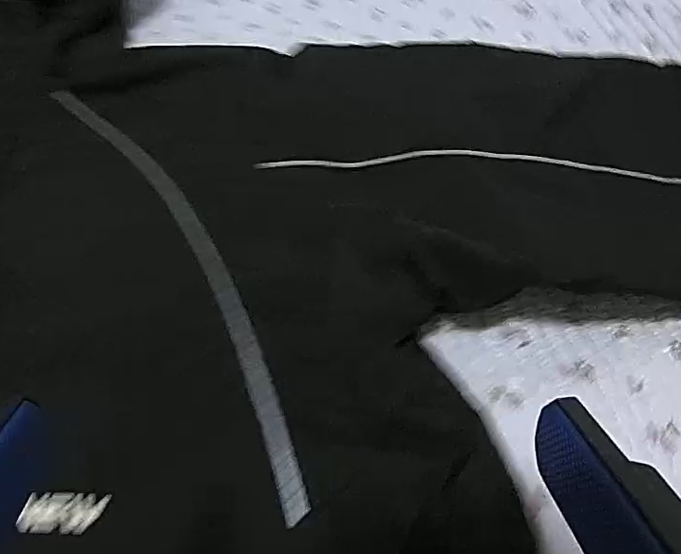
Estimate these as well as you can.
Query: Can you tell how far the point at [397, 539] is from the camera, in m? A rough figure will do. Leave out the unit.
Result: 0.17
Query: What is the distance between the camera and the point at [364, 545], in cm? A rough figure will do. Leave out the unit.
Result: 17
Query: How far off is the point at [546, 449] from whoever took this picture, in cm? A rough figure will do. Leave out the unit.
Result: 11
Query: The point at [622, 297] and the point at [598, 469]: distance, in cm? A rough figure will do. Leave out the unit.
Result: 19
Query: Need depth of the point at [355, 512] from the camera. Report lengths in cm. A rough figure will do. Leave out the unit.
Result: 17
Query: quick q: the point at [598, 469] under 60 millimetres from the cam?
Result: No
